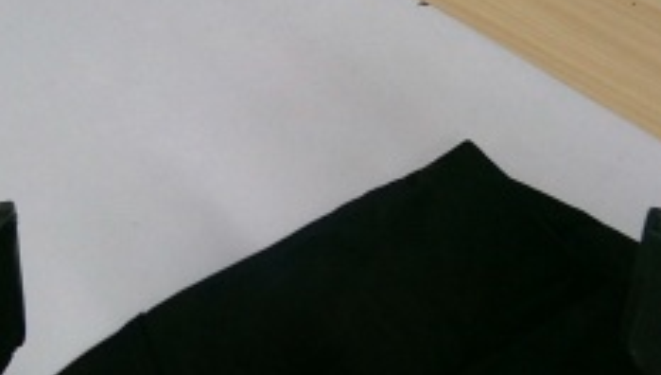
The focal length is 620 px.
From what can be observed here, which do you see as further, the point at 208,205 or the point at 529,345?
the point at 208,205

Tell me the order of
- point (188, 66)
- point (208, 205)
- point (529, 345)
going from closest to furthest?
point (529, 345) < point (208, 205) < point (188, 66)

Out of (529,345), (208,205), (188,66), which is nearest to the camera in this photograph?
(529,345)

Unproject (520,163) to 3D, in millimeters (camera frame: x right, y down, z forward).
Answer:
(54, -7, 184)

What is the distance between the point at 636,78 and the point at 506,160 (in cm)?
7.8

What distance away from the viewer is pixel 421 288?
15.7 cm

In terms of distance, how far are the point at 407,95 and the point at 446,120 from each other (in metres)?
0.016

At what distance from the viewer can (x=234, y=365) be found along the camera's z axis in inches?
5.85

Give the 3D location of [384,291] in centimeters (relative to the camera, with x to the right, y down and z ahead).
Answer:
(1.3, 2.6, 15.7)

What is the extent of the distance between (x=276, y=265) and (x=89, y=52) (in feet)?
0.388

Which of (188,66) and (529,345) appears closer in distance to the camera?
(529,345)

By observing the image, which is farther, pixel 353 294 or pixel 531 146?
pixel 531 146

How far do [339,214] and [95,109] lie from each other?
96mm

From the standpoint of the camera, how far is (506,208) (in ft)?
0.550

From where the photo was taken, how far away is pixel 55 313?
16.1 centimetres

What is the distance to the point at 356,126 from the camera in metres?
0.194

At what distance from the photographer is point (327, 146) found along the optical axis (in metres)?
0.190

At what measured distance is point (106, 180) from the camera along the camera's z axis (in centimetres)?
18.6

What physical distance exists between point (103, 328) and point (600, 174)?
143 mm

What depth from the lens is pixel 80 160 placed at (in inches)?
7.53

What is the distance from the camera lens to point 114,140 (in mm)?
195

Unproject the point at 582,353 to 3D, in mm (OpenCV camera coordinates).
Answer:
(55, 37, 144)

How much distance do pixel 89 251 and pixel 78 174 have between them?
2.9 centimetres
